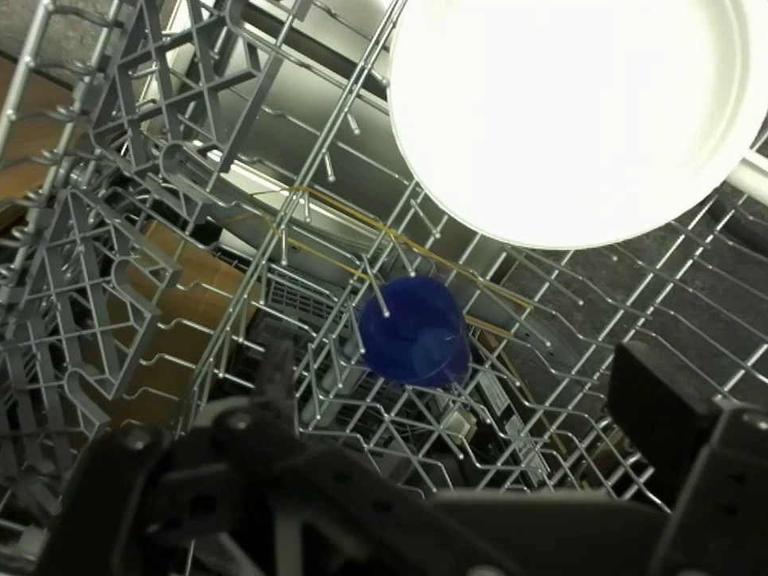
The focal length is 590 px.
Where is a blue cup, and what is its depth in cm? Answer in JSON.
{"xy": [414, 338], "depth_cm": 41.3}
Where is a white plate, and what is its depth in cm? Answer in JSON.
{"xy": [578, 106], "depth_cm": 30.6}
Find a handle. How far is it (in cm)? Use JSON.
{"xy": [759, 177], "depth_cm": 29.2}
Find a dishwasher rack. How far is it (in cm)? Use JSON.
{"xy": [30, 361], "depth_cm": 35.1}
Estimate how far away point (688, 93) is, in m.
0.279
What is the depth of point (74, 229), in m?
0.316
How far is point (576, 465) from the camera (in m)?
0.541
